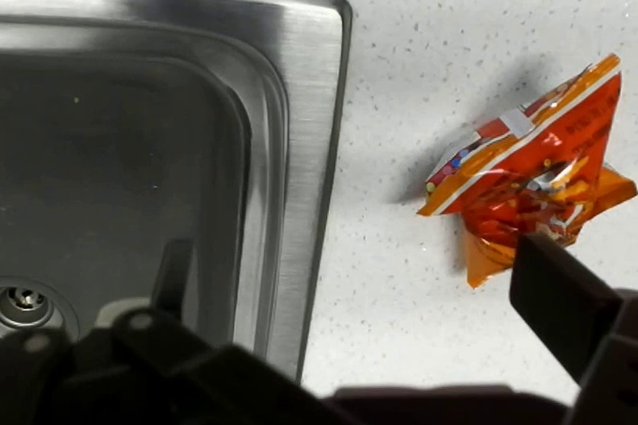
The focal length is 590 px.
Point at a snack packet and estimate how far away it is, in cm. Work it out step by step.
Position in the image: (523, 177)
Opposite edges: (506, 112), (575, 239)
Size in the image = sqrt((575 - 506)^2 + (239 - 112)^2) = 145 px
True size ≈ 7.4 cm
Distance from the camera = focal length * true size / size in the image = 590 * 7.4 / 145 = 30.1 cm
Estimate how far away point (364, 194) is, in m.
0.358
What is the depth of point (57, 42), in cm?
29.1
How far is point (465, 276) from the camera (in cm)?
39.9
